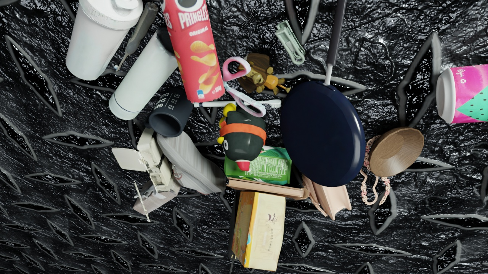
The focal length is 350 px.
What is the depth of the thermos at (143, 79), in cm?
67.8
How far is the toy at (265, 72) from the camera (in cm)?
62.0
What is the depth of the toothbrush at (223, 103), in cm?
71.6
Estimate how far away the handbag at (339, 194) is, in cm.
78.0
